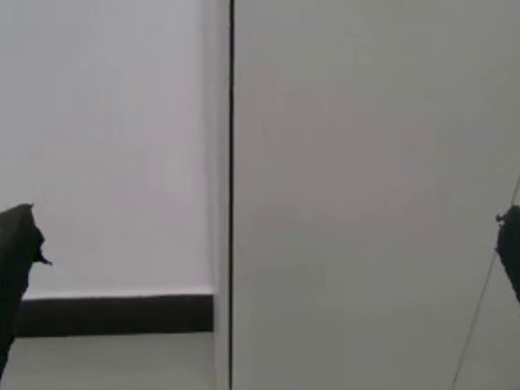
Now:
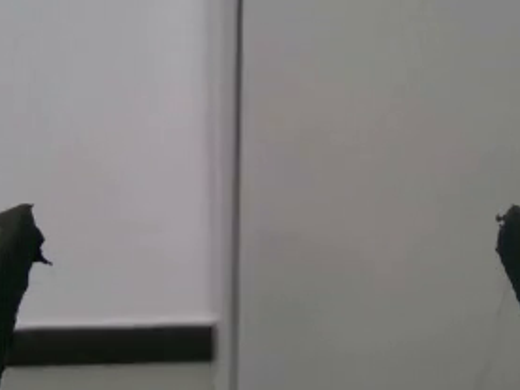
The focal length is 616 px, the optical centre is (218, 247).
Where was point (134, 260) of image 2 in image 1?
[135, 234]
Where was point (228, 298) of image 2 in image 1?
[225, 273]
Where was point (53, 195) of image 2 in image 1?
[56, 170]
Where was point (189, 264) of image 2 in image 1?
[188, 237]
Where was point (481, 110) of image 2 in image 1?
[463, 85]
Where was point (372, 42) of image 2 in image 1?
[359, 20]
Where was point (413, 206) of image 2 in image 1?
[400, 177]
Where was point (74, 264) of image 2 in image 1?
[76, 238]
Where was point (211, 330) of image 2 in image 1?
[211, 300]
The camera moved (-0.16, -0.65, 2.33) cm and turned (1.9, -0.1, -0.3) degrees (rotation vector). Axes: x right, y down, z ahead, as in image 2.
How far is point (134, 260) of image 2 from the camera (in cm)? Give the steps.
In image 1: (135, 234)
Lens distortion: small
With the camera's turn undone = (135, 234) rotated by (-1.9, 0.1, 0.3) degrees = (136, 254)
Parallax in y = 254 − 260 = -6 px, too small to triangulate
Estimated depth ≈ 67.6 cm
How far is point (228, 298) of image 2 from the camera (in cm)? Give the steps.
In image 1: (225, 273)
Lens distortion: small
With the camera's turn undone = (225, 273) rotated by (-1.9, 0.1, 0.3) degrees = (226, 294)
Parallax in y = 294 − 298 = -4 px, too small to triangulate
Estimated depth ≈ 43.8 cm
